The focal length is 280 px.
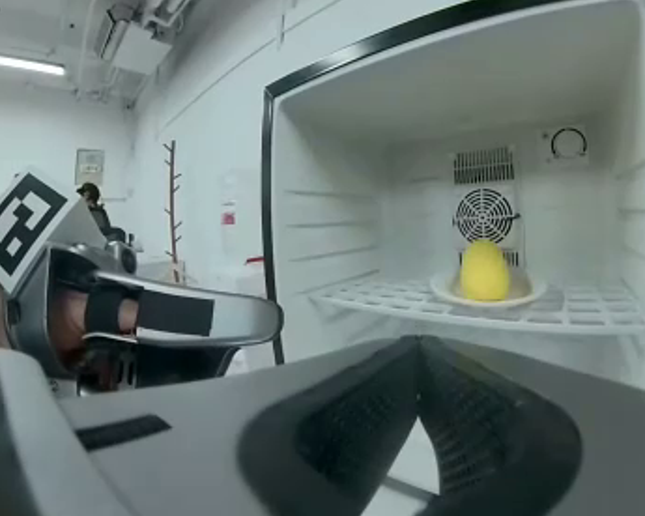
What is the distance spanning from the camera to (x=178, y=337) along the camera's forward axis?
0.15 metres

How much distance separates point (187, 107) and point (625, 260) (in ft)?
9.45

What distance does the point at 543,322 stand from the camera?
177mm

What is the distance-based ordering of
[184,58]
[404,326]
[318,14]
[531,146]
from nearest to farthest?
[531,146] < [404,326] < [318,14] < [184,58]

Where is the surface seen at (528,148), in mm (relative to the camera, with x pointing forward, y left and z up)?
(277, -258, 135)

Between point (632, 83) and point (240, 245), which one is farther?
point (240, 245)

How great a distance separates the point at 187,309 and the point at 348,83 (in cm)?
23.5

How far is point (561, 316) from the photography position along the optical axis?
0.18m

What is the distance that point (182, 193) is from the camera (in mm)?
2409

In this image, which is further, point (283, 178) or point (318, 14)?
point (318, 14)

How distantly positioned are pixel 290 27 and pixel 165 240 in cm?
202.8

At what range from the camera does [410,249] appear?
1.427ft

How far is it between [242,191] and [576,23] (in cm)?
141.0

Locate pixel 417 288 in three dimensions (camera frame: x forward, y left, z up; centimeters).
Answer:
(34.8, -11.7, -4.2)

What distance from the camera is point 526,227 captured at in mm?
300

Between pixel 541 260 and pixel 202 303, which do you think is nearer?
pixel 202 303

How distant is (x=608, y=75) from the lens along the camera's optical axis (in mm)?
126

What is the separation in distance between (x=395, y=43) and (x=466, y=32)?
6.2cm

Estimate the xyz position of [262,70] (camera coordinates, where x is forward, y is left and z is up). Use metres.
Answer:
(1.485, 0.415, 1.058)

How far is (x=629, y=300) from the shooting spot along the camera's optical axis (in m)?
0.16

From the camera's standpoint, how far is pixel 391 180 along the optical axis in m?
0.44

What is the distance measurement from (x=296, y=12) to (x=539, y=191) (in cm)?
165.3

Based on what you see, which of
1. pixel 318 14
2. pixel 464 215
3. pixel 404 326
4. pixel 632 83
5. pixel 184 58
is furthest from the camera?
pixel 184 58
